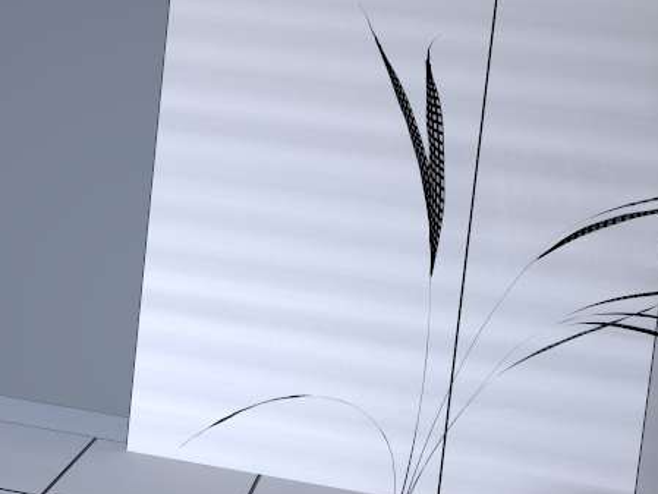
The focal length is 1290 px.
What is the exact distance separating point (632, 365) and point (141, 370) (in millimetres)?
1608

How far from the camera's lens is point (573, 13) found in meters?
4.13

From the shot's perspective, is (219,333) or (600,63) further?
(219,333)

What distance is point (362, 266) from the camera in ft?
14.2

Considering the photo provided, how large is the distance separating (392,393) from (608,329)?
72cm

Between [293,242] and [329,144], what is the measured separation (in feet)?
1.15

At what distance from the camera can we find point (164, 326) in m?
4.44

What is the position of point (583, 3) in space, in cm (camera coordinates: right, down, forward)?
(80, -77, 412)

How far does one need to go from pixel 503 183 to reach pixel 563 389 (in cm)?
68

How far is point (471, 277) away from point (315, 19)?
98 cm

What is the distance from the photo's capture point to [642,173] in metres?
4.19

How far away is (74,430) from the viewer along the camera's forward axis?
4674mm

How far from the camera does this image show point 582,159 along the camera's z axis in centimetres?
420

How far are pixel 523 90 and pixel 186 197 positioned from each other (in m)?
1.16

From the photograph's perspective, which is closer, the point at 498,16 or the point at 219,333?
the point at 498,16

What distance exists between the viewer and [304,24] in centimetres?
423

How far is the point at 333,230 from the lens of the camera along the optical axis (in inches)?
170

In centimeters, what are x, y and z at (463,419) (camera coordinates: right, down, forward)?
(43, 56, 438)

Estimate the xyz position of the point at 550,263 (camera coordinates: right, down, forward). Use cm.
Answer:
(70, 4, 426)

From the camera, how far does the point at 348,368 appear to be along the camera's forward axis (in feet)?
14.4
